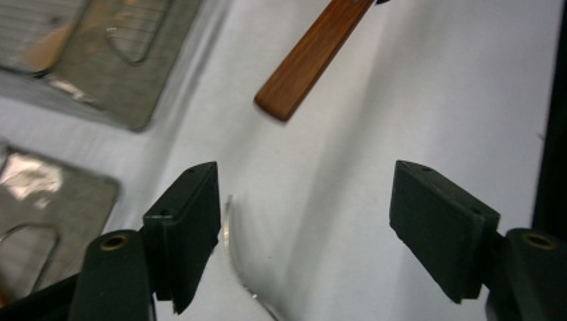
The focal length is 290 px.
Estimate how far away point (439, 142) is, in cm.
17.2
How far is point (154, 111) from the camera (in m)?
0.21
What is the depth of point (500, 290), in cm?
6.3
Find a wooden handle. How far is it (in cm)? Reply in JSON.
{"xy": [286, 88], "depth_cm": 11.2}
